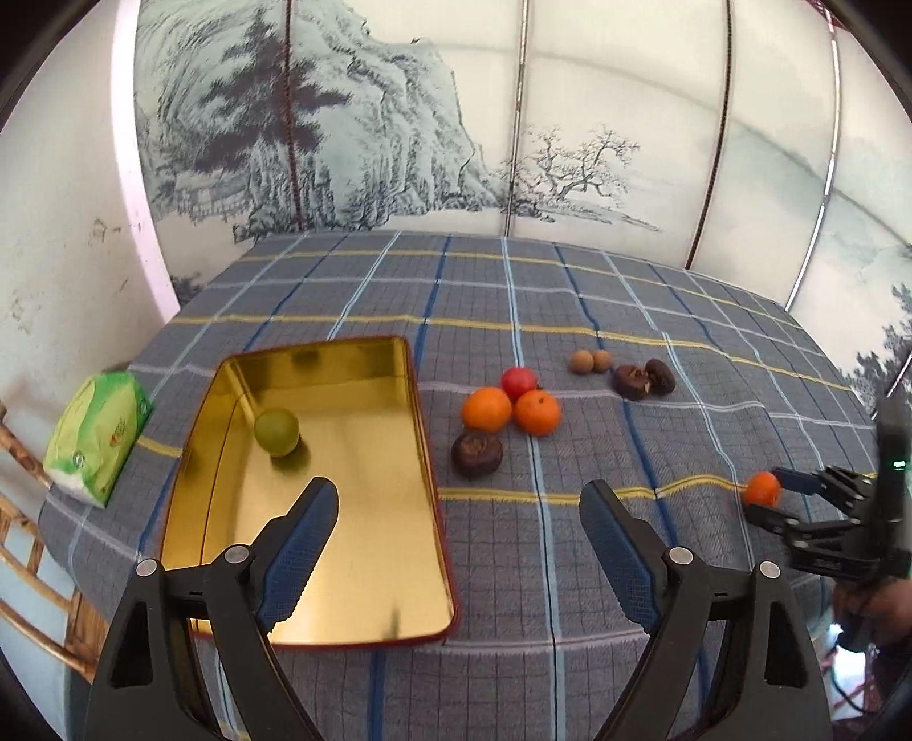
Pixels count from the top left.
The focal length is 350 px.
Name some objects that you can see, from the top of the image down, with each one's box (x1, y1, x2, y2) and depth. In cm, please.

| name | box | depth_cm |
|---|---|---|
| gold tray | [161, 337, 457, 647] | 19.8 |
| dark brown mushroom | [645, 359, 676, 396] | 31.7 |
| dark brown mushroom | [613, 365, 651, 401] | 31.5 |
| red fruit | [500, 367, 539, 403] | 30.1 |
| green fruit | [254, 409, 300, 458] | 24.0 |
| dark brown mushroom | [451, 429, 503, 479] | 24.8 |

